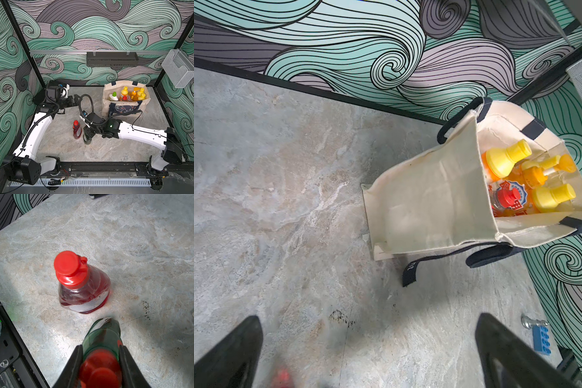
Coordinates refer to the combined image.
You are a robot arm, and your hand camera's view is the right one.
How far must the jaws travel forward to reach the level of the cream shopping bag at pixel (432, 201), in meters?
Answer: 0.207 m.
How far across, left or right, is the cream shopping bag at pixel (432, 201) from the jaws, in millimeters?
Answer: Right: 89 mm.
